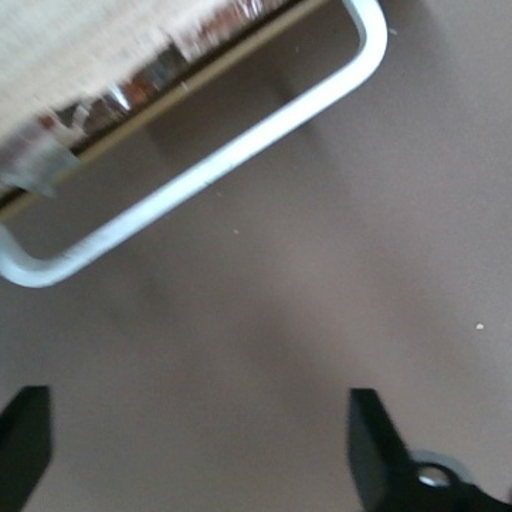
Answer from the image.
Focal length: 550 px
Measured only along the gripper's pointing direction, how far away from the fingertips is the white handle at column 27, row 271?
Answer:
4.0 centimetres
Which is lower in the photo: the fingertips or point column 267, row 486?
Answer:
point column 267, row 486
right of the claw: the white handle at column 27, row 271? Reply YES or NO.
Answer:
NO
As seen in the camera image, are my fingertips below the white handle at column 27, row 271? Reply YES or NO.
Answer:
YES
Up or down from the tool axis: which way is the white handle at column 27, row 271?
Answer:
up
